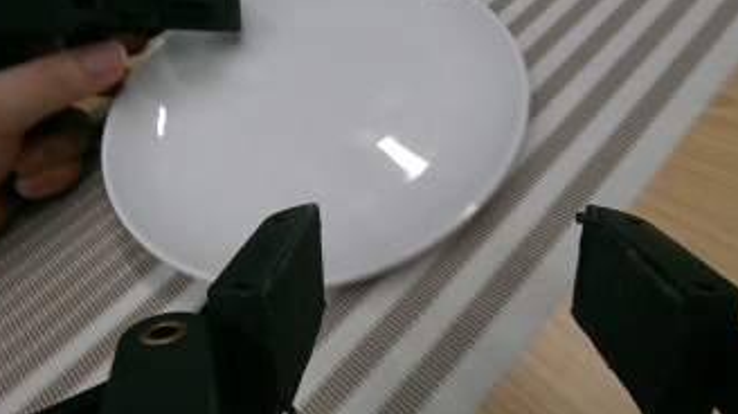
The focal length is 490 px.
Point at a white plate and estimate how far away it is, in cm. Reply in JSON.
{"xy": [329, 113], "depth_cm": 25.6}
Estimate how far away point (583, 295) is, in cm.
9.9
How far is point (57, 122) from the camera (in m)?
0.246
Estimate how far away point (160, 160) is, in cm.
24.2
